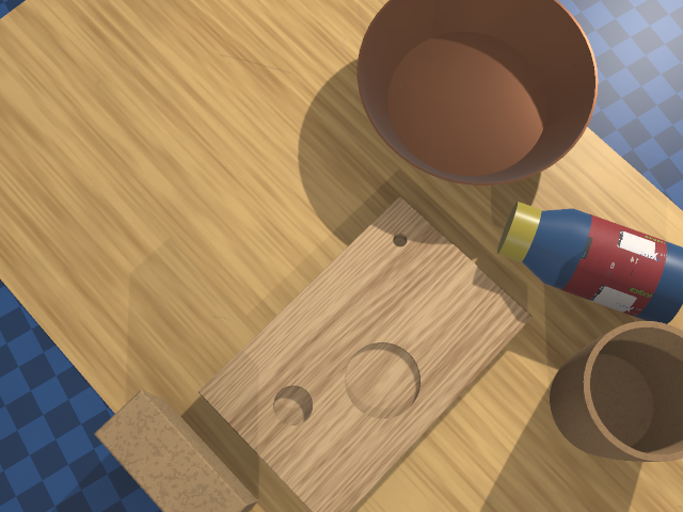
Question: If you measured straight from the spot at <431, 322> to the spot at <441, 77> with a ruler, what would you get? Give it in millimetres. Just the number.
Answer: 150

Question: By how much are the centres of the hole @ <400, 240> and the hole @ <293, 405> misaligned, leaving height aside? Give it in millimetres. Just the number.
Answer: 106

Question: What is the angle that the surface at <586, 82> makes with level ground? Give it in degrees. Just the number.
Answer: 66

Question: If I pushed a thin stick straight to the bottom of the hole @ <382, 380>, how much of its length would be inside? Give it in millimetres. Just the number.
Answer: 3

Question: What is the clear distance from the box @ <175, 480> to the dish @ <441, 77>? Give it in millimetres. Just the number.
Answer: 175

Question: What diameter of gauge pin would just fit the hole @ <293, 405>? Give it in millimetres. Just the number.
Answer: 20

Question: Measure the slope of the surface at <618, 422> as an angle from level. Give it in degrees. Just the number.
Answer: 0

